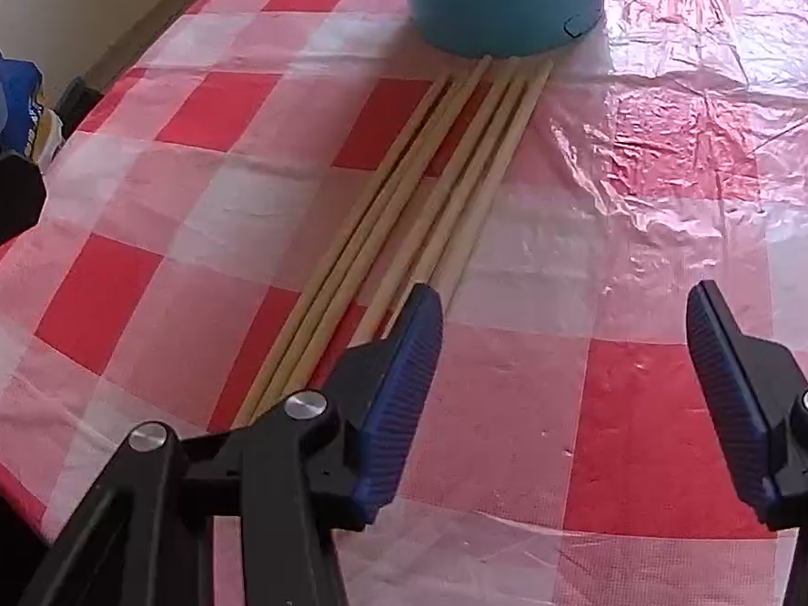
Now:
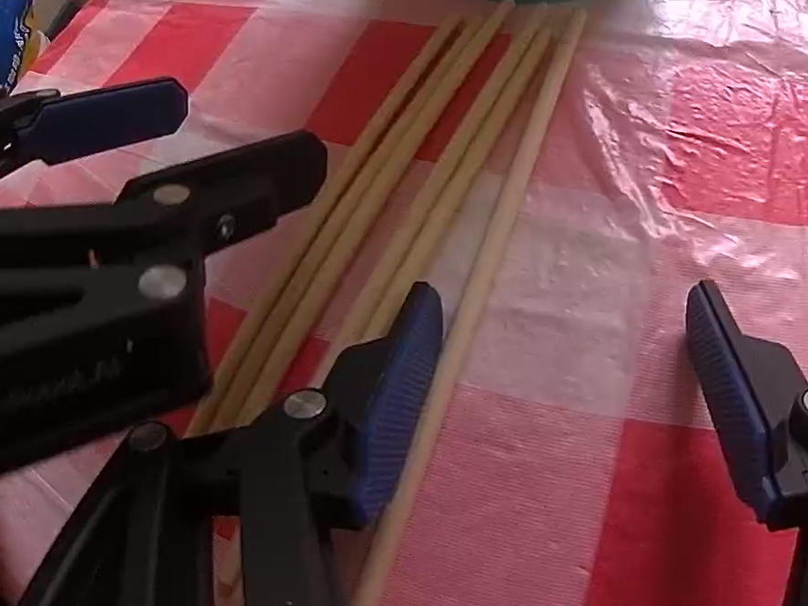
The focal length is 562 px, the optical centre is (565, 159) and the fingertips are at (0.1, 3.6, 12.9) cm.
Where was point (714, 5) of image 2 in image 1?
[650, 46]
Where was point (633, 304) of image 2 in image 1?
[593, 261]
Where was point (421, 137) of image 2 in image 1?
[426, 162]
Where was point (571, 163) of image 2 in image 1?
[541, 170]
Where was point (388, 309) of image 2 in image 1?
[399, 304]
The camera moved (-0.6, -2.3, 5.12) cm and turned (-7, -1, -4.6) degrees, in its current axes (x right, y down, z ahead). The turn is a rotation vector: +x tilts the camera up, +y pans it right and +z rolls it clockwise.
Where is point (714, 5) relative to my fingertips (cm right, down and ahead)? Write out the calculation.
Same point in image 1: (650, 46)
Lens distortion: too large to triangulate
Depth ≈ 19.9 cm
Right of the camera ≈ 5.6 cm
Down from the camera ≈ -5.8 cm
Offset = (right, down, depth) − fingertips = (5.6, -5.8, 19.9) − (0.1, 3.6, 12.9) = (5.5, -9.4, 7.0) cm
If I closed now, would that point be between the fingertips? no
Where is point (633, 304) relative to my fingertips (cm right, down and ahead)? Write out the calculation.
Same point in image 1: (593, 261)
Lens distortion: small
With the camera's turn undone = (593, 261) rotated by (7, 1, 4.6) degrees = (597, 194)
Shift in y = 194 − 304 = -110 px
Pixels from centre = 194 − 159 = 35 px
Depth = (focal length × move down − pixels from centre × move ahead) ÷ shift = (562 × (-2.3) − 35 × 5.12) ÷ (-110) = (-1292.6 − 179.2) ÷ (-110) = -1471.8 ÷ (-110) = 13.4 cm
Right of the camera = (x − centre x) × depth ÷ focal length = (633 − 565) × 13.4 ÷ 562 = 1.6 cm
Down from the camera = (y − centre y) × depth ÷ focal length = (304 − 159) × 13.4 ÷ 562 = 3.5 cm
Offset = (right, down, depth) − fingertips = (1.6, 3.5, 13.4) − (0.1, 3.6, 12.9) = (1.5, -0.1, 0.5) cm
If I closed now, would that point be between the fingertips? yes
